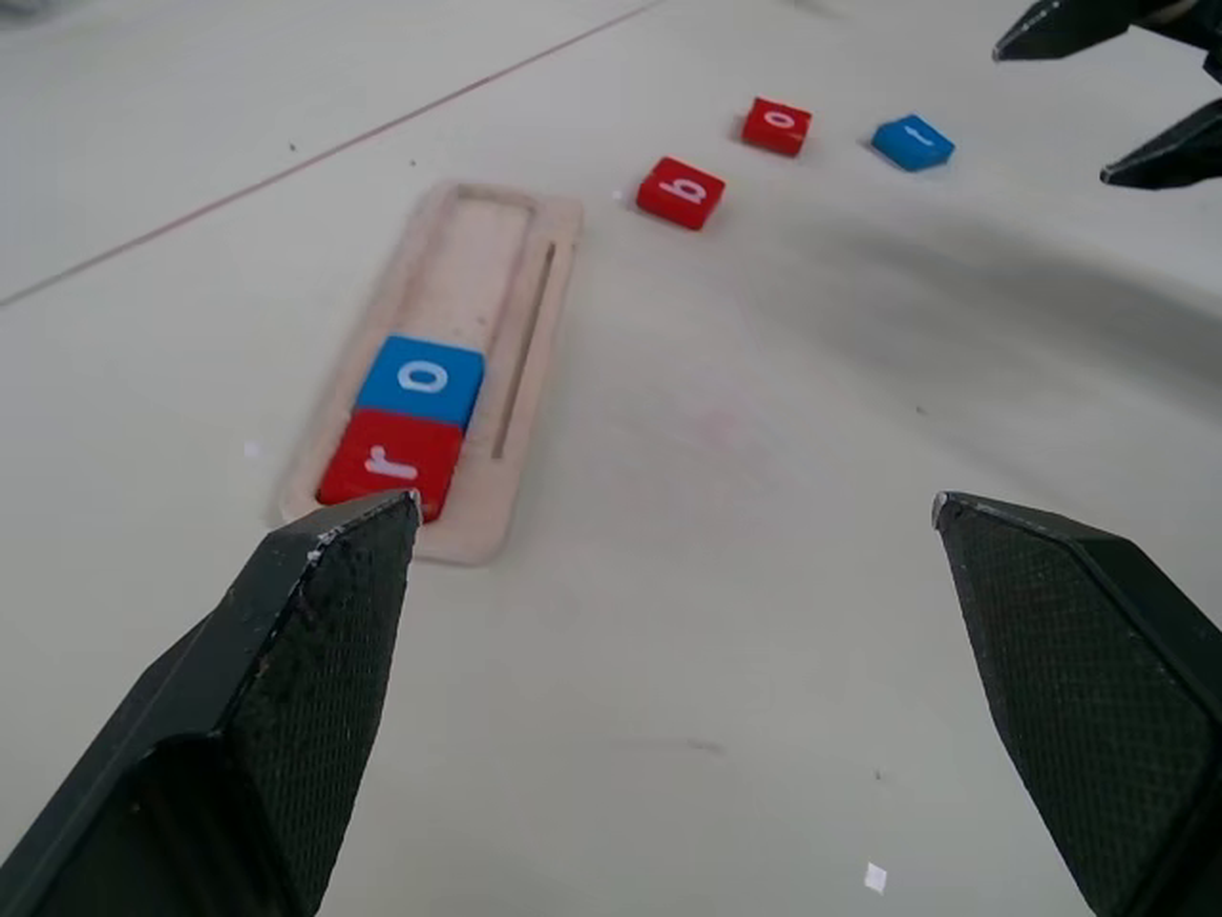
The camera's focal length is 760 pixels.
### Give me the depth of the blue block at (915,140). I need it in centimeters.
35.5cm from the camera.

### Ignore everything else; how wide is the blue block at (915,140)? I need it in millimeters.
Somewhere near 33mm.

